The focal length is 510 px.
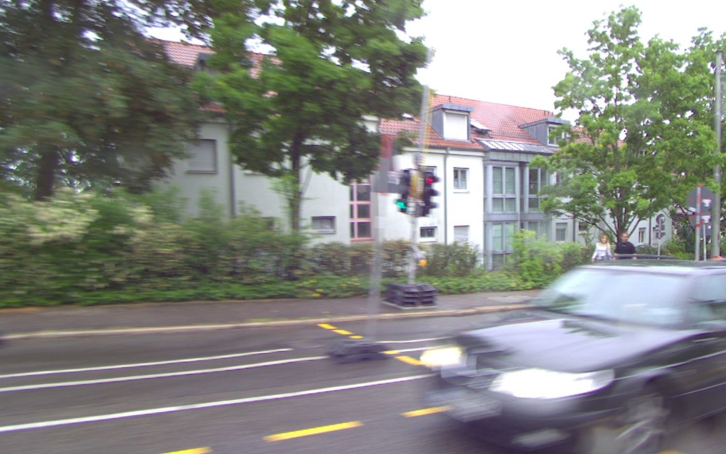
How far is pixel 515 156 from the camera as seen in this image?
2584 cm

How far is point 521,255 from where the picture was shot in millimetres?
16261

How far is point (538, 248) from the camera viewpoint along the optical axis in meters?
16.3

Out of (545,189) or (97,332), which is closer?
(97,332)

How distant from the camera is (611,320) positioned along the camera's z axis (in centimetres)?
438

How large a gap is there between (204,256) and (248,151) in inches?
216

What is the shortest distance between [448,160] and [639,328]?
66.6ft

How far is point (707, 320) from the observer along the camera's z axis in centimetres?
429

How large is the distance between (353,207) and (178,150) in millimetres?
11639

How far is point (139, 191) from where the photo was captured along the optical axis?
1173 centimetres

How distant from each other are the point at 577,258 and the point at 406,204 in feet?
31.4

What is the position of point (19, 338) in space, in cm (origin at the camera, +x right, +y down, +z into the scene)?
(-504, 158, 773)

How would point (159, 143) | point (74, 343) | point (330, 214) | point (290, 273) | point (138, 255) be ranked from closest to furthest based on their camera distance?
1. point (74, 343)
2. point (138, 255)
3. point (159, 143)
4. point (290, 273)
5. point (330, 214)

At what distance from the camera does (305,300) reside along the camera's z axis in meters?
11.7

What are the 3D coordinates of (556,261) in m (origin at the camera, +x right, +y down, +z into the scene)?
(6.80, 1.15, 17.63)

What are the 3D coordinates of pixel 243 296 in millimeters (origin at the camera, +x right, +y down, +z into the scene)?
(-2600, 1458, 11263)

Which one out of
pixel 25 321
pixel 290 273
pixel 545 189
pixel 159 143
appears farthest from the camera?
pixel 545 189

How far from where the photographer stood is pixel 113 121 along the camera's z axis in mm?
10420

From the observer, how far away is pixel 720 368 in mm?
3938

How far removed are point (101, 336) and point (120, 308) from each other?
6.40 feet

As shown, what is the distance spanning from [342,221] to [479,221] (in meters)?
8.01

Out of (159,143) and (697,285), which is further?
(159,143)

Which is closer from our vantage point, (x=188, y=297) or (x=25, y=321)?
(x=25, y=321)
